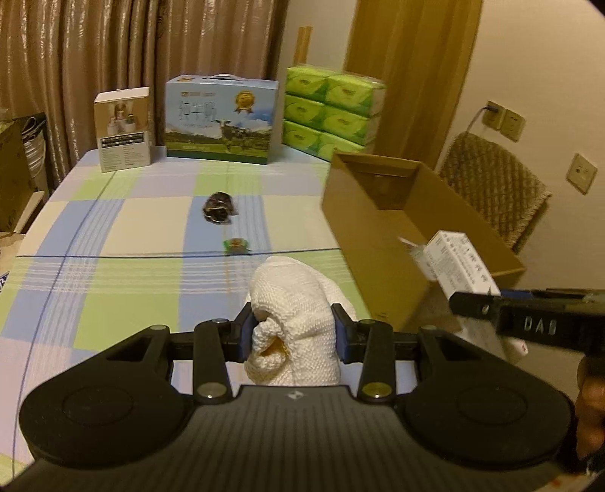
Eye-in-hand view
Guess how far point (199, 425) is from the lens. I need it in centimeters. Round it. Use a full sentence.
Seen from the camera, point (199, 425) lies at a depth of 5 centimeters.

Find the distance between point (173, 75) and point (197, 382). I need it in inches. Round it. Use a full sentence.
Point (173, 75) and point (197, 382) sit about 62 inches from each other.

